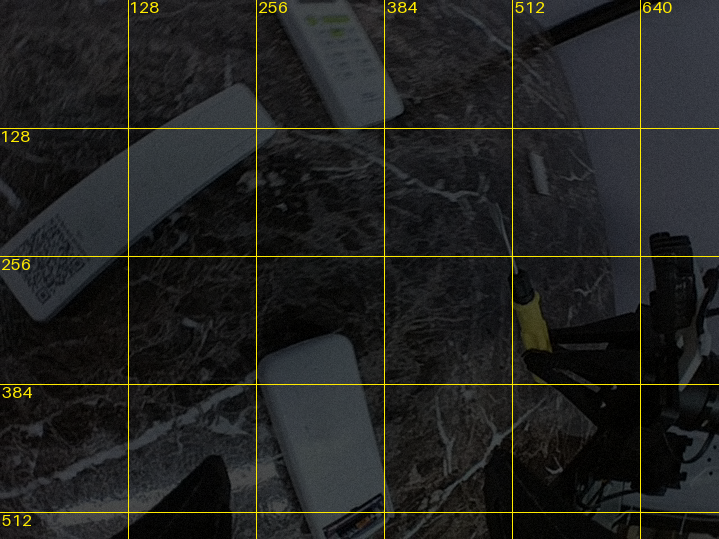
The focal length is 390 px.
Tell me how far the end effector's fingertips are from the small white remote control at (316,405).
0.099 m

